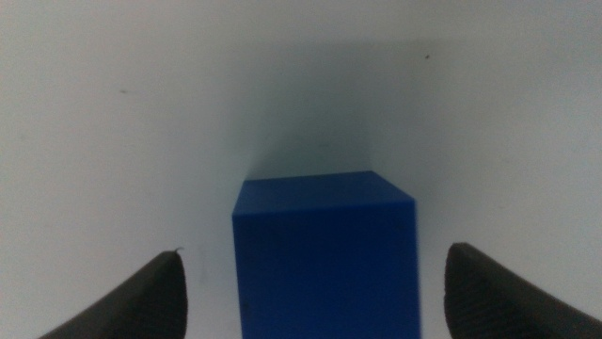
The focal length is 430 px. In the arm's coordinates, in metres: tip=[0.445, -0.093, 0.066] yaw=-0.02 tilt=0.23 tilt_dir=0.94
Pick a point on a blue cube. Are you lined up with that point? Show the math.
Blue cube: at (324, 254)
Going straight down, the gripper lands at: (312, 273)
Offset right in the picture ≈ 0.004 m
Offset up in the picture ≈ 0.005 m
Picture right, in the arm's axes = (cos(yaw), sin(yaw)) = (cos(-0.02), sin(-0.02)) = (1.000, -0.020)
Picture up, in the arm's axes = (-sin(yaw), cos(yaw)) = (0.020, 1.000)
Move = offset right × picture right + offset up × picture up = 0.004 × (1.000, -0.020) + 0.005 × (0.020, 1.000) = (0.004, 0.005) m
New position = tip + move = (0.445, -0.093) + (0.004, 0.005) = (0.449, -0.088) m
Length of the move = √(0.004² + 0.005²) = 0.006 m
Lined up (within 0.02 m)? 0.006 < 0.02, so yes
